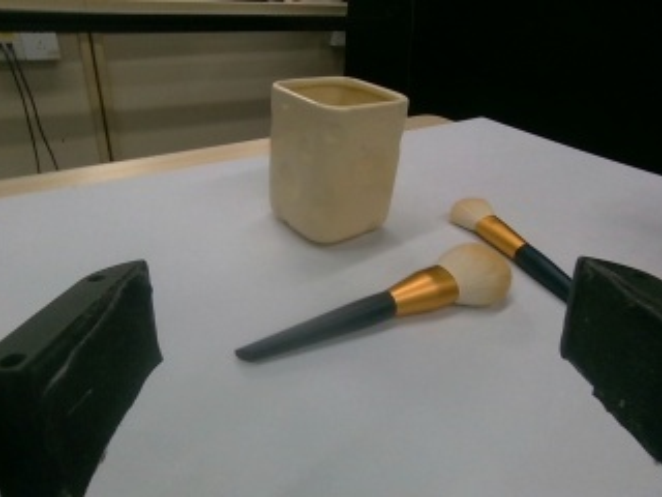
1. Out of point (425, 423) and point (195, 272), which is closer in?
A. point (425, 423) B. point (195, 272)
A
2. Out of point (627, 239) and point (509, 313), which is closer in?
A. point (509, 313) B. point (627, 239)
A
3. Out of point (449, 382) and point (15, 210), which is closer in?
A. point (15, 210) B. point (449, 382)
B
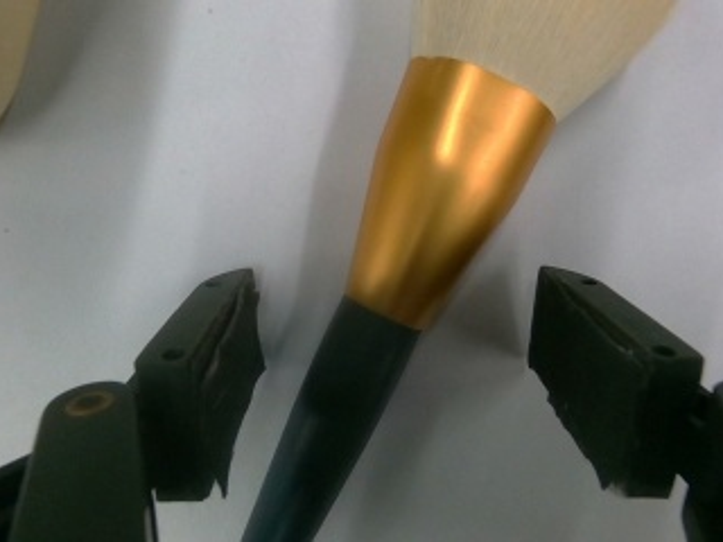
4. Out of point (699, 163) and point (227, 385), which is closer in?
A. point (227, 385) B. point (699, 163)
A
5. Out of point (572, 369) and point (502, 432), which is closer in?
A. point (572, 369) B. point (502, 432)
A
